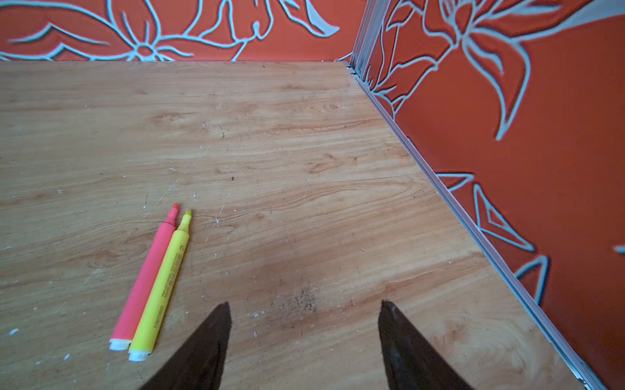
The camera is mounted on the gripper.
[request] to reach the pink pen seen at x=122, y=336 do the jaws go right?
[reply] no
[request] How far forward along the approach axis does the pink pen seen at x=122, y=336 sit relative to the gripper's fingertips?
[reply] 0.04 meters
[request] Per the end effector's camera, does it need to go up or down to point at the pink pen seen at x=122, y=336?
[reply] down
